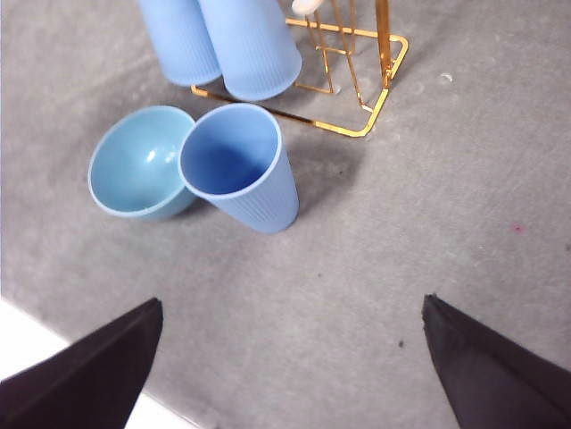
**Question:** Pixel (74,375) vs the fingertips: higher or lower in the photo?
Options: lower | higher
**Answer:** lower

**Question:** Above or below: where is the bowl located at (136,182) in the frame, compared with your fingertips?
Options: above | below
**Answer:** above

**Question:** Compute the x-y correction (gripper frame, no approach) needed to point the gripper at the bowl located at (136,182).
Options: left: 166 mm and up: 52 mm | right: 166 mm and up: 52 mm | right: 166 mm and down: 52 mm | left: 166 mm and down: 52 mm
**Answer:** left: 166 mm and down: 52 mm

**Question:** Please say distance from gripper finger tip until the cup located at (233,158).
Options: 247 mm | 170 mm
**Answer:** 247 mm

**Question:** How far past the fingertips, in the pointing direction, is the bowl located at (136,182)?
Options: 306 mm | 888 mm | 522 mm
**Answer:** 306 mm

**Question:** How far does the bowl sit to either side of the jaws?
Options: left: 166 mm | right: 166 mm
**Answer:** left: 166 mm

